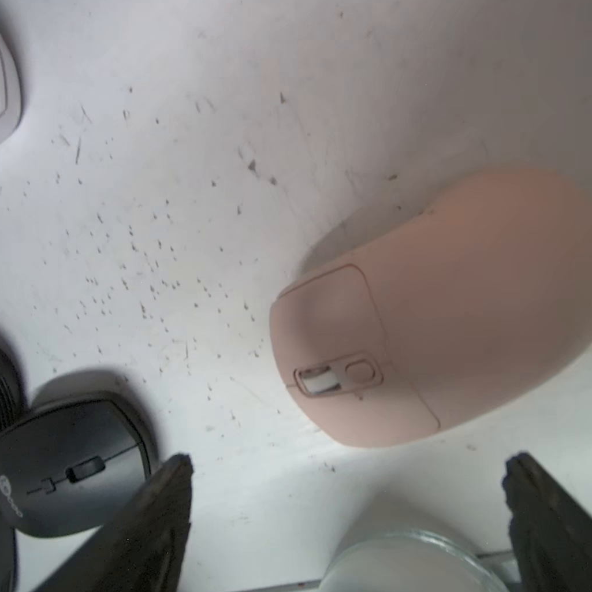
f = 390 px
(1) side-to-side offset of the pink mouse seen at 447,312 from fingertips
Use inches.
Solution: 1.0 to the right
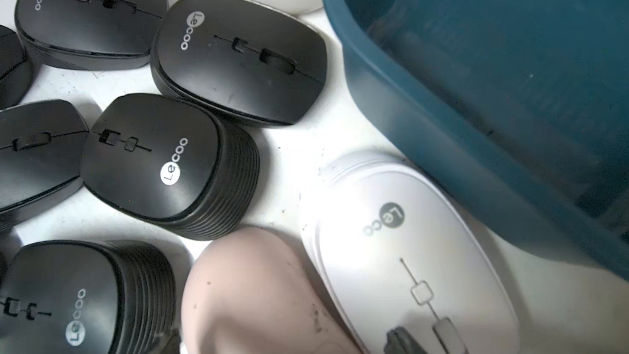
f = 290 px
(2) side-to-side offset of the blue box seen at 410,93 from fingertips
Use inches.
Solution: 1.3 to the right
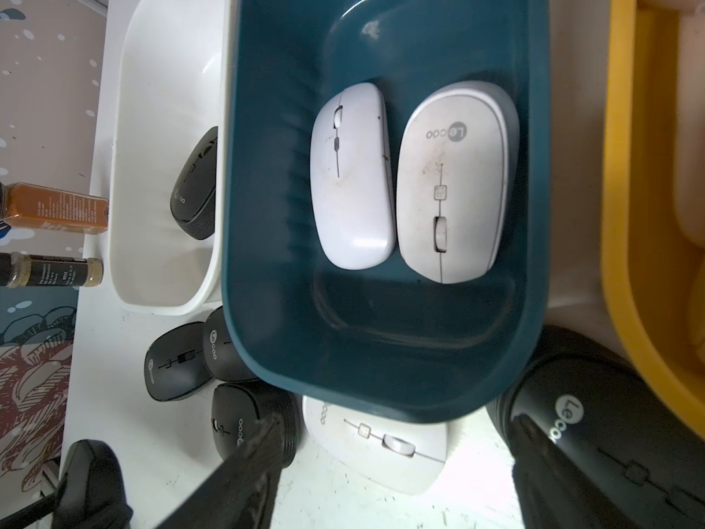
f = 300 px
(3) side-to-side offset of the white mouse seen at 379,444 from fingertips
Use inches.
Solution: 0.4 to the left
